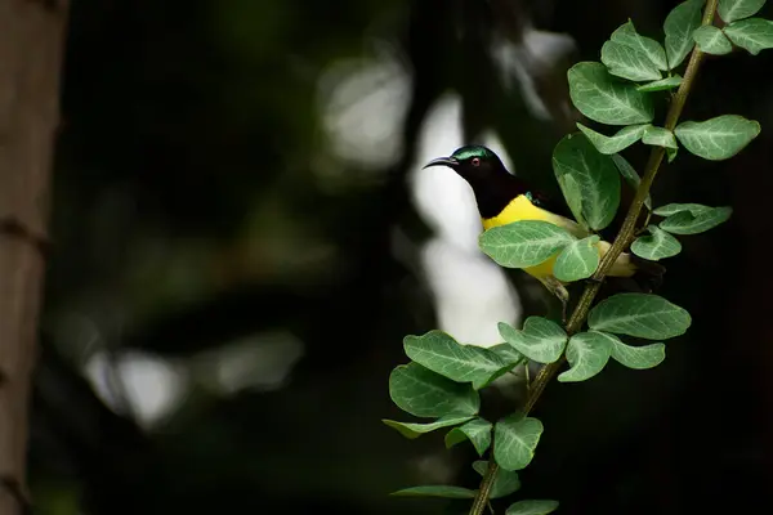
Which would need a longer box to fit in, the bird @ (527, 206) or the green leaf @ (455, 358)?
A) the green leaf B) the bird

B) the bird

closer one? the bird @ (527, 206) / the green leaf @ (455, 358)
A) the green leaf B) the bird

A) the green leaf

